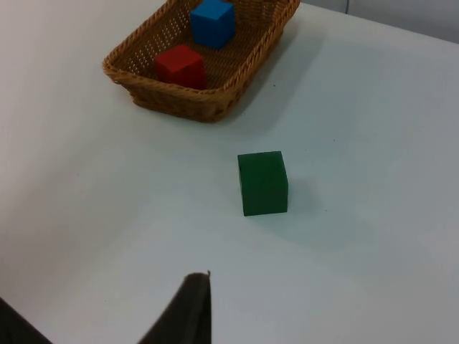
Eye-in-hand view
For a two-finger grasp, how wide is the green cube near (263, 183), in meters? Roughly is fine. About 0.05 meters.
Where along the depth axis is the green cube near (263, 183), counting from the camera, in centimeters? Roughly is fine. About 45 centimeters.
